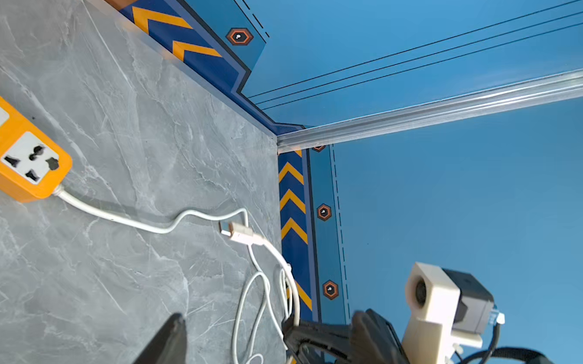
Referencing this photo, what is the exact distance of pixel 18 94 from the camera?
0.262 m

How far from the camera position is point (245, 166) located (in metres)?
0.666

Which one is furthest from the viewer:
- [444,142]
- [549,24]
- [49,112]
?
[444,142]

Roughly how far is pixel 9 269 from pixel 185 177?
9.91 inches

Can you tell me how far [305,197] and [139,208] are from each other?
0.574 m

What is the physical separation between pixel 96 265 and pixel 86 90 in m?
0.193

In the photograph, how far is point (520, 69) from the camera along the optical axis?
0.655 m

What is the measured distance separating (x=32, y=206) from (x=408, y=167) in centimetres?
78.1

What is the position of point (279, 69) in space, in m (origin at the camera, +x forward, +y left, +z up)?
(0.586, 0.027, 0.218)

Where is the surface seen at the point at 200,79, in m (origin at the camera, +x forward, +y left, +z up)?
(0.542, 0.178, 0.187)

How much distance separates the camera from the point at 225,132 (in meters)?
0.603

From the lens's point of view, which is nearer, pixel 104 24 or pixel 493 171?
pixel 104 24

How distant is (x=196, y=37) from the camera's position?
473mm

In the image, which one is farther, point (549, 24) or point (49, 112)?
point (549, 24)

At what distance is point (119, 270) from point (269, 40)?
0.405 m

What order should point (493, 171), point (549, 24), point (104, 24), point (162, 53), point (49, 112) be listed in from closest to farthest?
point (49, 112) → point (104, 24) → point (162, 53) → point (549, 24) → point (493, 171)

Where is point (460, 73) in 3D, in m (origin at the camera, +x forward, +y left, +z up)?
(0.654, -0.366, 0.225)

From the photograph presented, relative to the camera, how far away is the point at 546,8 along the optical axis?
48.6 centimetres

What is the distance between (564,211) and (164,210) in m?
0.810

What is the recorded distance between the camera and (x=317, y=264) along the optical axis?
855 millimetres

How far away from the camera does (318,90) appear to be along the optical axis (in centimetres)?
68.0

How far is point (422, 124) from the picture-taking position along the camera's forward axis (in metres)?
0.800

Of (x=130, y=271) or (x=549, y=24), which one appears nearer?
(x=130, y=271)
